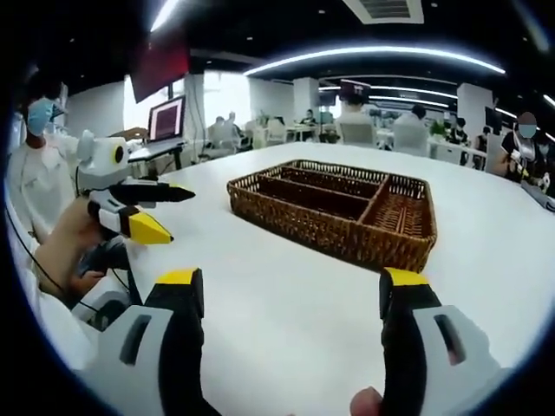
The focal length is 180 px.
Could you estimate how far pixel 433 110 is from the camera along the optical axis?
319.3cm

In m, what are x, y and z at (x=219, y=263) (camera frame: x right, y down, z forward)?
(-0.086, 0.087, 0.210)

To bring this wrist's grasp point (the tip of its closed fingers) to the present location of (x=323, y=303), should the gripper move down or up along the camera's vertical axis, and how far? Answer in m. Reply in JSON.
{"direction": "down", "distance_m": 0.051}

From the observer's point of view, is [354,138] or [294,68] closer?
[354,138]

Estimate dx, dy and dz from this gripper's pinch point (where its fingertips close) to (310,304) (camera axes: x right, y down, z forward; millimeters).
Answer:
(11, 51, 26)

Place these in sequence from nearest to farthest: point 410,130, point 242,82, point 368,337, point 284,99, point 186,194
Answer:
point 368,337
point 186,194
point 410,130
point 242,82
point 284,99

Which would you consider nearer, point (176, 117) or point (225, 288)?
point (225, 288)

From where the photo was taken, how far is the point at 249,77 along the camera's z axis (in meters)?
4.34

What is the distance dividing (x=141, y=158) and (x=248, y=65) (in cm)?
485.2

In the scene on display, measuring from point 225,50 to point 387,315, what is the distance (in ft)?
14.48

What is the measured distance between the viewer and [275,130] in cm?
388.2

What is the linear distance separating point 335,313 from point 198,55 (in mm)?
4419

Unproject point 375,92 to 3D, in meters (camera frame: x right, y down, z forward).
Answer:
(2.379, -2.794, 4.091)

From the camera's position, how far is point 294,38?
2.81 metres

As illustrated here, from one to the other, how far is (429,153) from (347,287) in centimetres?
247.6

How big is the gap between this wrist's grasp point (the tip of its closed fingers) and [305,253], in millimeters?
103

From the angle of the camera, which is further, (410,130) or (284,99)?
(284,99)

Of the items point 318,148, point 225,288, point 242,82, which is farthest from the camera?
point 242,82

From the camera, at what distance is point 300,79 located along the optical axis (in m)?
4.94

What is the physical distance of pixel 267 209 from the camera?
0.27 metres

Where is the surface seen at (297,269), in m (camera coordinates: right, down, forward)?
(0.010, 0.087, 0.202)

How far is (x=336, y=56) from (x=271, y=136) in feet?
8.52

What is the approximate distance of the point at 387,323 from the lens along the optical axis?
0.06m

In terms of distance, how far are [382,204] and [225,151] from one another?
269.0cm

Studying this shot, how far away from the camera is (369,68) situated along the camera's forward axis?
11.648 ft

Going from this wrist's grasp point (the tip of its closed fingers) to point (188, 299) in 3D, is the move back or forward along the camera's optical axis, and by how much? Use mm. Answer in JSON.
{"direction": "back", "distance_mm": 56}

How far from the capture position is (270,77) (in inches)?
186.19
